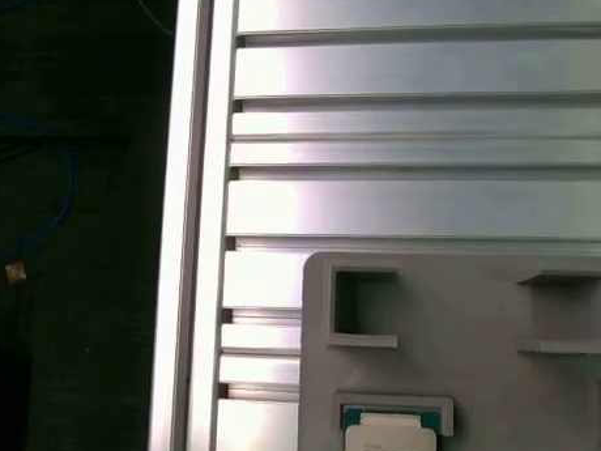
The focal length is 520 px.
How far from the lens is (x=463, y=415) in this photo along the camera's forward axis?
0.835 feet

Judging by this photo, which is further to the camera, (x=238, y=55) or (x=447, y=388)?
(x=238, y=55)

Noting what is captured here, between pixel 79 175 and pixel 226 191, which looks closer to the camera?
pixel 226 191

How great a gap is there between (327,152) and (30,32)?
1408 mm

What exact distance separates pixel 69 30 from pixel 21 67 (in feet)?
0.521

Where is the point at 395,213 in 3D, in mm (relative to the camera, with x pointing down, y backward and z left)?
(-6, -273, -50)

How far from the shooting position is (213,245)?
0.276 meters

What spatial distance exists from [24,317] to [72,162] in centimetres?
40.2

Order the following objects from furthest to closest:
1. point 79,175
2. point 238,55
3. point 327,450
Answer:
1. point 79,175
2. point 238,55
3. point 327,450

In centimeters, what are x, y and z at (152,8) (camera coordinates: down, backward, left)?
(-56.0, -138.7, 38.4)

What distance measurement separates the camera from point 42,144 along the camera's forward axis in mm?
1338

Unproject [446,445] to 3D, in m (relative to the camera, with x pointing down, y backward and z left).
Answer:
(0.111, -0.253, -0.074)

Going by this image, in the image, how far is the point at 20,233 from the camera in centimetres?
130.4

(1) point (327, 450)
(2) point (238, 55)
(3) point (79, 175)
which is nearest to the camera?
(1) point (327, 450)

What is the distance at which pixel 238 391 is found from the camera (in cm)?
27.7

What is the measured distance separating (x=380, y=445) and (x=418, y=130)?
0.538 feet

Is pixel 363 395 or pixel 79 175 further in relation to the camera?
pixel 79 175

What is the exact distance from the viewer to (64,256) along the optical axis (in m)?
1.284

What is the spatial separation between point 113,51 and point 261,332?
1.296 meters

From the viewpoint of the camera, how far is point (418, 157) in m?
0.279

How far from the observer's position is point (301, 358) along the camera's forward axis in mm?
260

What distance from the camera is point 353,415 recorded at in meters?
0.252

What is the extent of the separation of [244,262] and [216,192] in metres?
0.040
